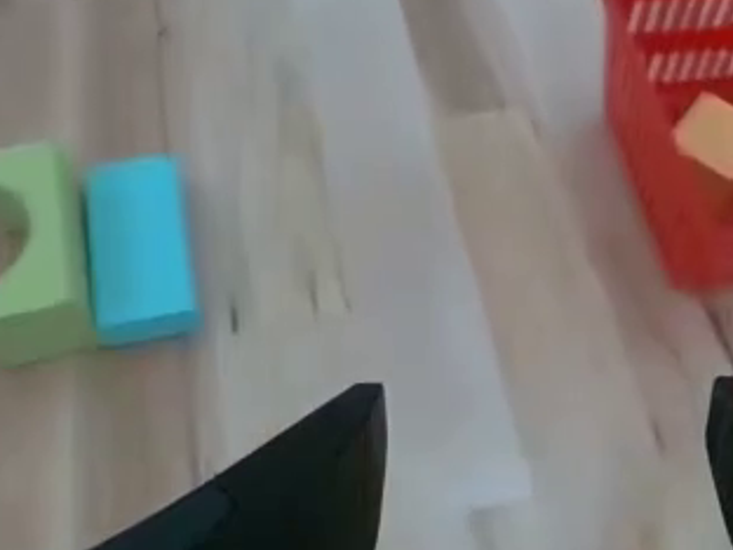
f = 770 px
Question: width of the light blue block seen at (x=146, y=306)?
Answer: 30 millimeters.

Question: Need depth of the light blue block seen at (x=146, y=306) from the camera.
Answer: 232 millimeters.

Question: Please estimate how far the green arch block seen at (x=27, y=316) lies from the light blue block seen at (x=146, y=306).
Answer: 32 millimeters.

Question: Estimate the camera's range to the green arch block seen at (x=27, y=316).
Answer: 214 millimeters.

